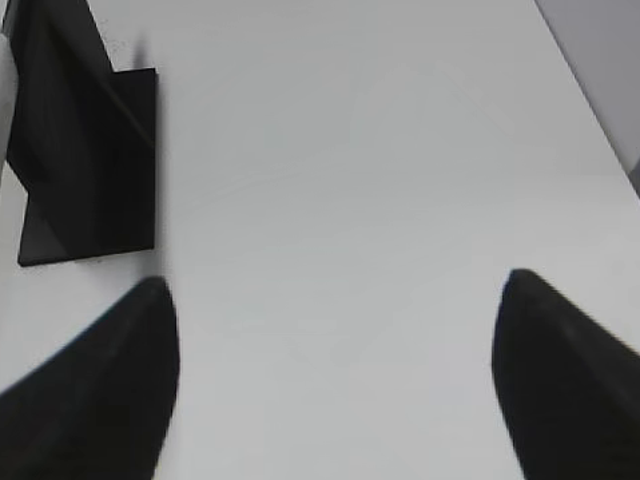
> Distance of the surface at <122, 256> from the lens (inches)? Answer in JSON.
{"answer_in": 16.2}
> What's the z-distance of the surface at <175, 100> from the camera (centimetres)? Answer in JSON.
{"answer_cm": 47.6}
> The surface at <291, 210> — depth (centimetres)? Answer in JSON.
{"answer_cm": 42.2}
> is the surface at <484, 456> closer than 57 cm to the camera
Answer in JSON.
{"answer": true}
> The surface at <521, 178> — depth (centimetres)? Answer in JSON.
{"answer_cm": 42.7}
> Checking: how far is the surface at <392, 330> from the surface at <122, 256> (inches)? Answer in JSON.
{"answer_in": 6.7}
